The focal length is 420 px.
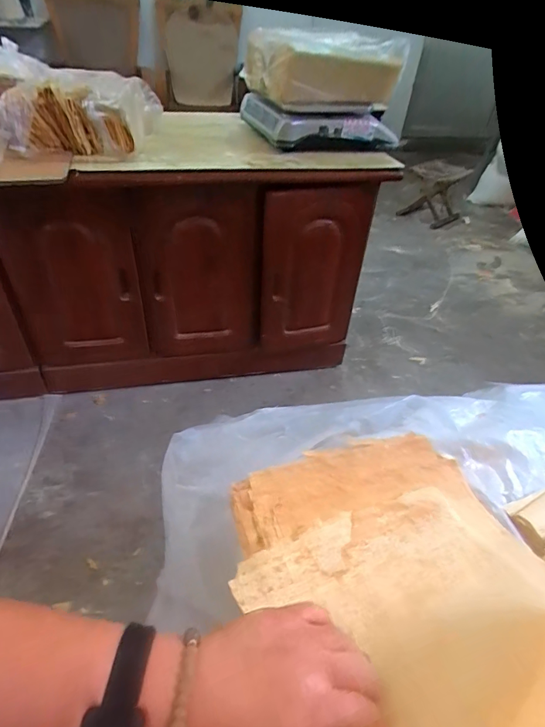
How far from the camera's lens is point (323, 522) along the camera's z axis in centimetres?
47.6

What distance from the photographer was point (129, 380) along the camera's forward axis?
1332mm

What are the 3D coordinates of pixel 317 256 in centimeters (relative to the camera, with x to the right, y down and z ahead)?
(12.2, -29.2, 114.4)

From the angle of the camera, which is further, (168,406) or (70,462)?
(168,406)

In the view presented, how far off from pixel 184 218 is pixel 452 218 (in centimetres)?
188.3

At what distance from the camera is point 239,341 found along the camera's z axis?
1.34 metres

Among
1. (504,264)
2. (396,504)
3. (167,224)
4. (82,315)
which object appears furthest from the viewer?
(504,264)

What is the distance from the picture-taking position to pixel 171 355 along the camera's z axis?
131.1 cm

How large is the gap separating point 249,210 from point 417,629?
92.6 centimetres

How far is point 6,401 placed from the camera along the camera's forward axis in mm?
1243

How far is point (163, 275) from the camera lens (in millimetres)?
1172

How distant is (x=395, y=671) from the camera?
0.35 m

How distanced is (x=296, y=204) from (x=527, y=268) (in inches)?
62.76

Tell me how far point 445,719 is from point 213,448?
418mm

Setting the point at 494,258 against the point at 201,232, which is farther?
the point at 494,258

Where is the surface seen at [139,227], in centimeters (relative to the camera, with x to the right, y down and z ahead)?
(-32.3, -33.0, 101.6)

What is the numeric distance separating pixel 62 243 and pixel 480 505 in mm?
1008

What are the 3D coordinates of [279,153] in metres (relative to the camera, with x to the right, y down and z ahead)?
(0.016, -0.509, 1.015)

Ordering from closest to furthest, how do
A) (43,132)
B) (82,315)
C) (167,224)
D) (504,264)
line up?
(43,132), (167,224), (82,315), (504,264)

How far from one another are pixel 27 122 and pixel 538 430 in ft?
3.57

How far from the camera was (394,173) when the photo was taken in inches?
40.36

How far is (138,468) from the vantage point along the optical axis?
113.9 cm

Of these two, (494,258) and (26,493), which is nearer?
(26,493)
